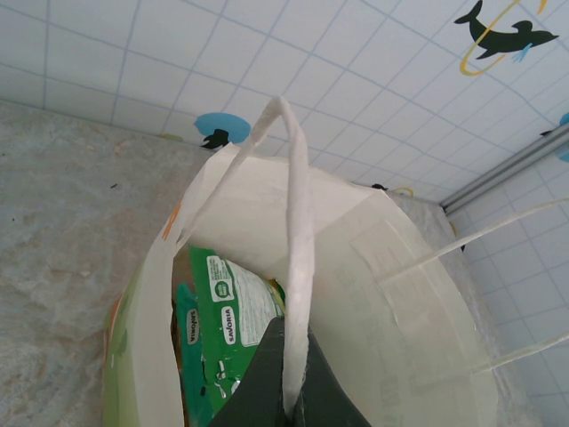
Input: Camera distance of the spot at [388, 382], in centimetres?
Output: ~24.7 cm
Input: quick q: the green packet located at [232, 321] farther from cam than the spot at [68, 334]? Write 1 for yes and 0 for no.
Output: 0
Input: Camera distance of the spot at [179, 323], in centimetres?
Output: ~21.7 cm
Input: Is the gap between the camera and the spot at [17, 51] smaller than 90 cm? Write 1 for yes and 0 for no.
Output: 1
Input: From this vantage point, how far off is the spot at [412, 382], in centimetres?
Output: ~23.3 cm
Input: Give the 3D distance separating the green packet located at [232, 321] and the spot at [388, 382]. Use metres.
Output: ~0.124 m
